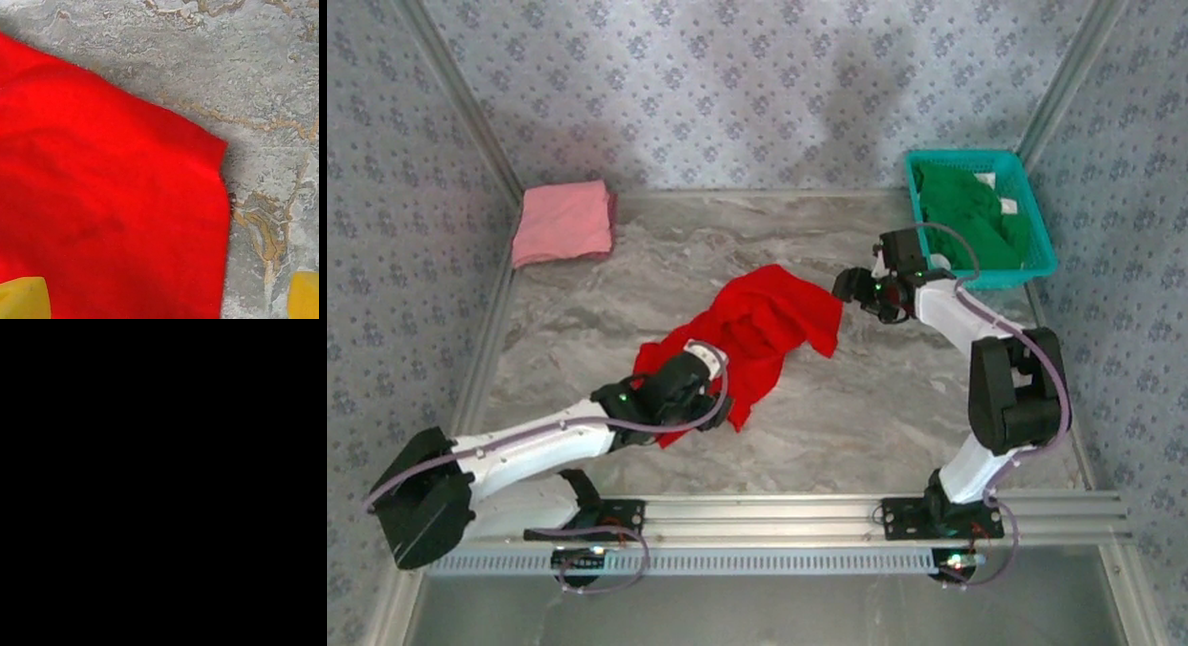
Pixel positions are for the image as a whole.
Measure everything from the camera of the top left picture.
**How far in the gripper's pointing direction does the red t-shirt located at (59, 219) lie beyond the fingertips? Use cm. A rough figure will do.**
Moving straight along its axis, the tool tip reaches the level of the red t-shirt located at (59, 219) after 9 centimetres.

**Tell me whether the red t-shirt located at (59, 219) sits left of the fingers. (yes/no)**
yes

